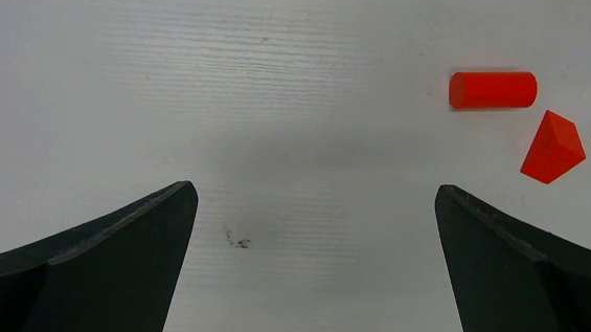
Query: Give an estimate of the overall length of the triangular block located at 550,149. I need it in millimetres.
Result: 46 mm.
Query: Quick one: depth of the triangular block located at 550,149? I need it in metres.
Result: 0.268 m.
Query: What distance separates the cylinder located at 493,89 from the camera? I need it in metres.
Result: 0.255 m.
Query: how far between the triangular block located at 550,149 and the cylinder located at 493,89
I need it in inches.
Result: 2.3 in.
